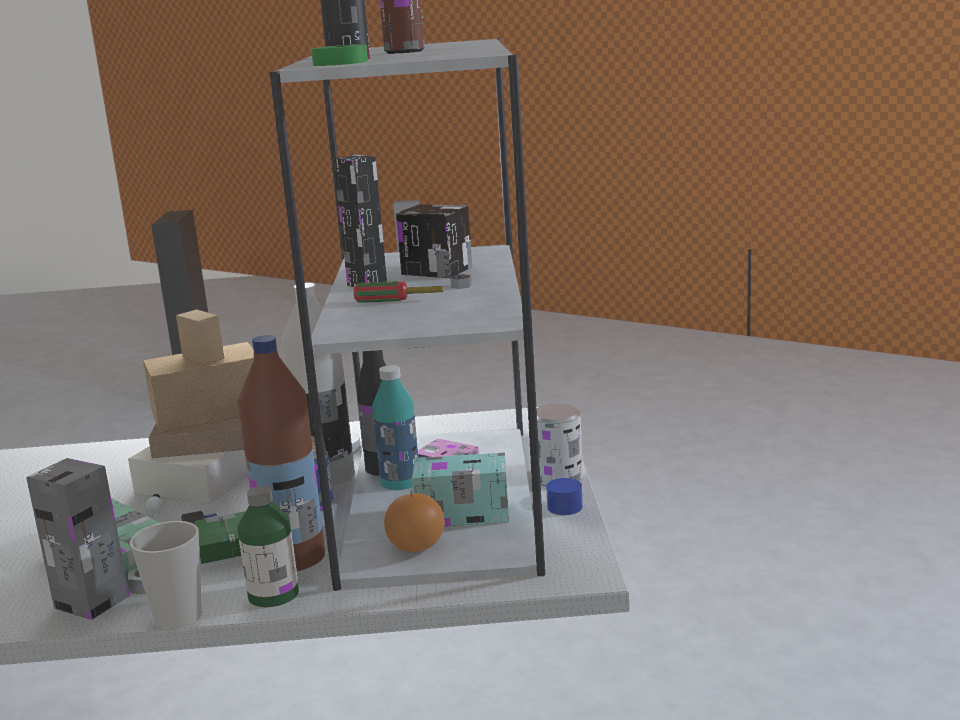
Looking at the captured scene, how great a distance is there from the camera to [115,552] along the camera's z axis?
4.581 ft

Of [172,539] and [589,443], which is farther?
[589,443]

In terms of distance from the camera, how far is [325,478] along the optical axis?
135.5cm

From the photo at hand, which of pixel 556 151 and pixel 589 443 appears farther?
pixel 556 151

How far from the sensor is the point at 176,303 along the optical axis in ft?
12.703

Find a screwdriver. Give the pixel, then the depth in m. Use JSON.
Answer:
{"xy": [388, 291], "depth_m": 1.454}

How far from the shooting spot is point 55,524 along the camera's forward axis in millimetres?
1349

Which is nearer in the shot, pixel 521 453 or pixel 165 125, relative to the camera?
pixel 521 453

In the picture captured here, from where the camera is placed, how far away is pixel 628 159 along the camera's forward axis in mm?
4484

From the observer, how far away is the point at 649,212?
450.0cm

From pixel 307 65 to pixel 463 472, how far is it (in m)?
0.574

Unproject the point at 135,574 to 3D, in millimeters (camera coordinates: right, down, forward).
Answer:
(-452, 281, 1445)

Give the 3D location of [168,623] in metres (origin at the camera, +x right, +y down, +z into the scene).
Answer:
(-0.378, 0.320, 1.339)

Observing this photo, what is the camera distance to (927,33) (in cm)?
370.4

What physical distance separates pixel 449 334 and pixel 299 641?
1424 millimetres

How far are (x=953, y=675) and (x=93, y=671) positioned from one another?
1830 mm

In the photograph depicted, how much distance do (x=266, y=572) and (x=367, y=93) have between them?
4099 mm

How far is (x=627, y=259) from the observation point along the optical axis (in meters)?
4.625
